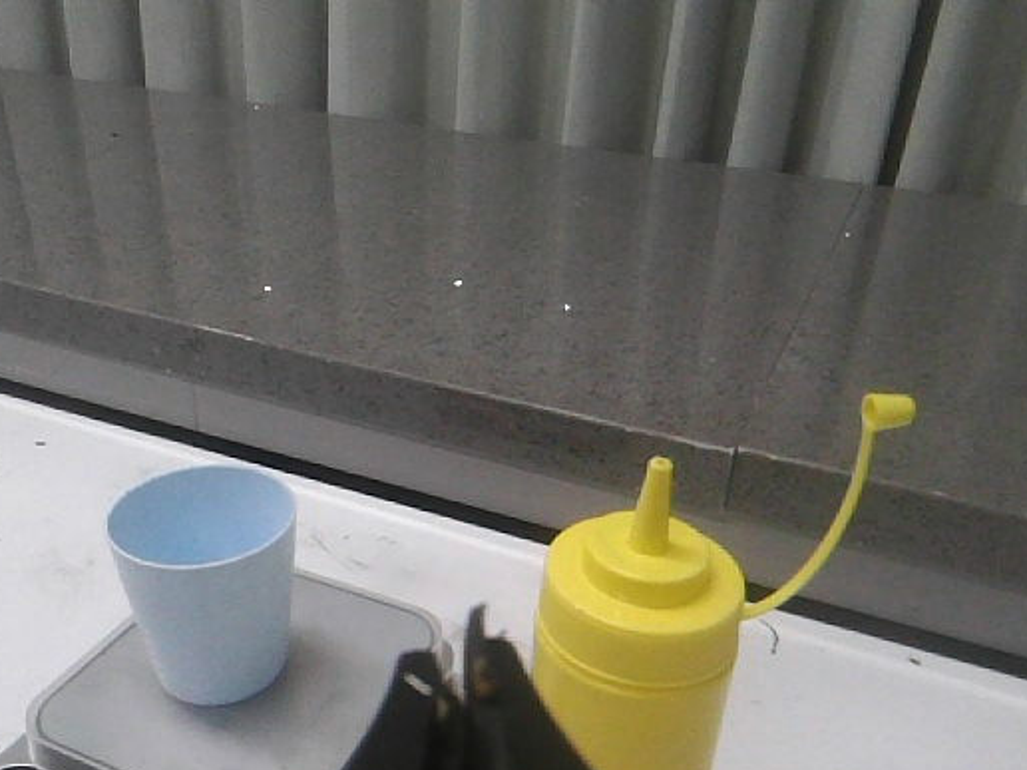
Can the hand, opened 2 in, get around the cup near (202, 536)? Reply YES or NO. NO
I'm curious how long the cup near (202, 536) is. around 4.0 in
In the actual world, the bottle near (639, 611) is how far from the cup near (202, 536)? around 8.4 in
